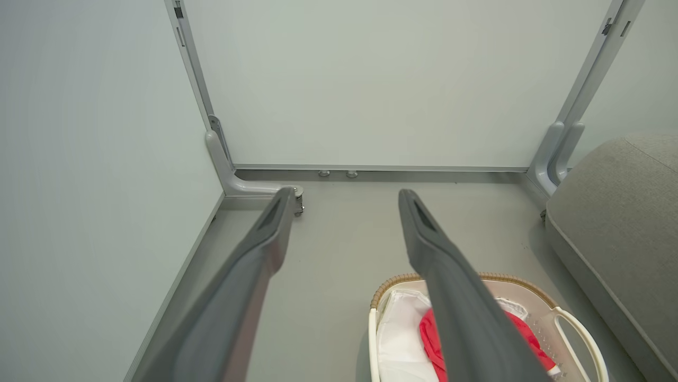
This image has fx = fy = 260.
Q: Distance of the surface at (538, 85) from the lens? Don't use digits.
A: sixty-seven centimetres
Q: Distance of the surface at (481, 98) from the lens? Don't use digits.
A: seventy centimetres
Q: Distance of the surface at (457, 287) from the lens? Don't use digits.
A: seven centimetres
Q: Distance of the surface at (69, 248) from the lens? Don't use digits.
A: twenty-nine centimetres
